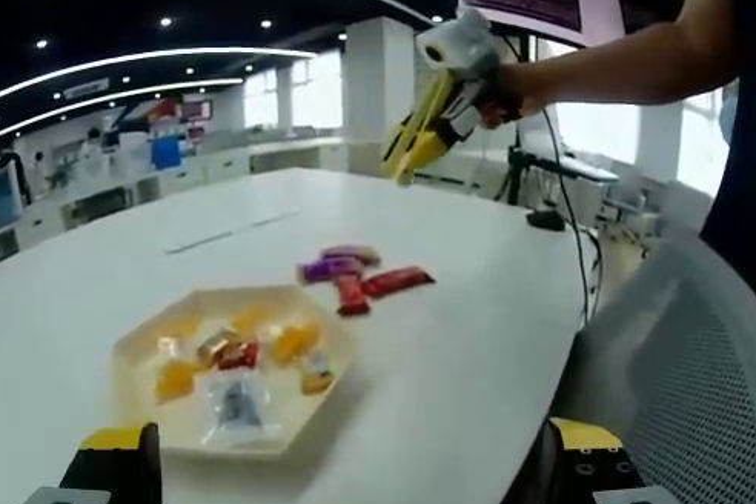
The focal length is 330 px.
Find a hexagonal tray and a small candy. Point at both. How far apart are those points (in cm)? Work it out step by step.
Hexagonal tray: at (183, 418), depth: about 20.2 cm
Small candy: at (320, 271), depth: about 41.2 cm
Gap in the image plane: about 14.4 cm
Depth gap = 41.2 - 20.2 = 21.0 cm
Distance = sqrt(gap in the image plane^2 + depth gap^2) = sqrt(14.4^2 + 21.0^2) = 25.5 cm
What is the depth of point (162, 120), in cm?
459.5
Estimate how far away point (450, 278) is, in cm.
41.2
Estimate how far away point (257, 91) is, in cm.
500.8
